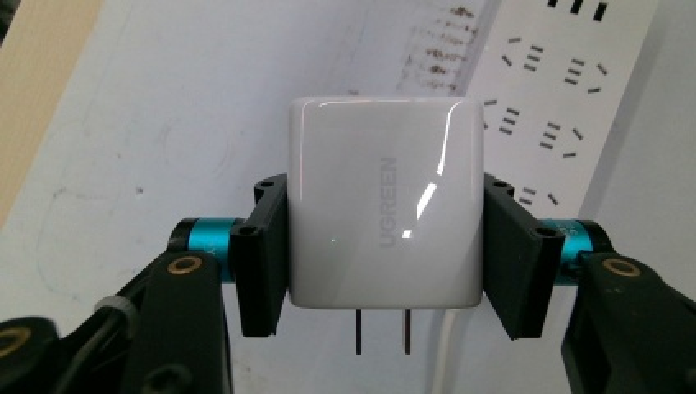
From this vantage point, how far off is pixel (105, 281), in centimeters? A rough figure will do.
Pixel (105, 281) sits about 26 centimeters away.
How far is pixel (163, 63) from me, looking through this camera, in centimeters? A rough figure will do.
Roughly 27 centimeters.
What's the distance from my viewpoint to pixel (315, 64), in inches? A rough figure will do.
Looks like 10 inches.
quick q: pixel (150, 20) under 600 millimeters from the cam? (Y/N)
Y
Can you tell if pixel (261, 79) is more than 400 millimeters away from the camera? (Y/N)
N
